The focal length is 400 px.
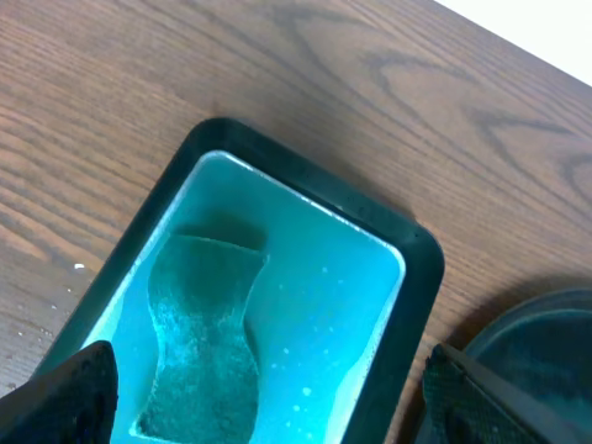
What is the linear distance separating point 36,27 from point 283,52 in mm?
182

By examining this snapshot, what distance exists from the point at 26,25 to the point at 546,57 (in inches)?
17.88

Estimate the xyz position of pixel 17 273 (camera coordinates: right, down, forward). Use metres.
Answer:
(-0.170, 0.031, 0.234)

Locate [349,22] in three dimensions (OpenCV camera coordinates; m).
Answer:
(0.046, -0.173, 0.351)

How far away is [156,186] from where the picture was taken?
0.878 ft

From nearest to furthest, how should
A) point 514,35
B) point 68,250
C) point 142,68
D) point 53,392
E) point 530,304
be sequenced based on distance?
1. point 53,392
2. point 68,250
3. point 142,68
4. point 530,304
5. point 514,35

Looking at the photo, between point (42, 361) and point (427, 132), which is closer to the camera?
point (42, 361)

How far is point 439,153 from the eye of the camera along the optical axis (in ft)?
1.130

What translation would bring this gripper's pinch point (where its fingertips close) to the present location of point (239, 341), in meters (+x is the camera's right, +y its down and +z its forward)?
(-0.027, 0.036, 0.139)

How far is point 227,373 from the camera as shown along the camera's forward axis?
225 mm

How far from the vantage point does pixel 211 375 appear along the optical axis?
22.2cm

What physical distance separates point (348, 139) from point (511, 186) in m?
0.153

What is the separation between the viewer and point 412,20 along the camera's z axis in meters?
0.372

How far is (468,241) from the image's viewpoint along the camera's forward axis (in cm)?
33.2

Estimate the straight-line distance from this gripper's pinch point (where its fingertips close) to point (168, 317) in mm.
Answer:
149

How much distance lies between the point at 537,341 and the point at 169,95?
0.340 meters

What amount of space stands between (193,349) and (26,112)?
0.194 metres

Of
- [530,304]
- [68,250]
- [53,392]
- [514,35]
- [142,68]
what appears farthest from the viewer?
[514,35]

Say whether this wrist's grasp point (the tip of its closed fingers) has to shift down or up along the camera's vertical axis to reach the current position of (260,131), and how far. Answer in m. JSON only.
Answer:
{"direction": "up", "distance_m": 0.102}

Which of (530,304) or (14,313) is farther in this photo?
(530,304)

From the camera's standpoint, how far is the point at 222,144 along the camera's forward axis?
28.7 centimetres

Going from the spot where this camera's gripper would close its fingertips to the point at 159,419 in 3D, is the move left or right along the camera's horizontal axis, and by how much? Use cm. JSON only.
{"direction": "left", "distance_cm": 6.7}

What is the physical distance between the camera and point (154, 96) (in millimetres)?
286

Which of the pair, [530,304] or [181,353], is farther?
[530,304]

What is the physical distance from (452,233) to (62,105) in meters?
0.307

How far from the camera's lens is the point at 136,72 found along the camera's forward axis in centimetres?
28.7

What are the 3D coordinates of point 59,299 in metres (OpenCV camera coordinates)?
(-0.146, 0.048, 0.237)
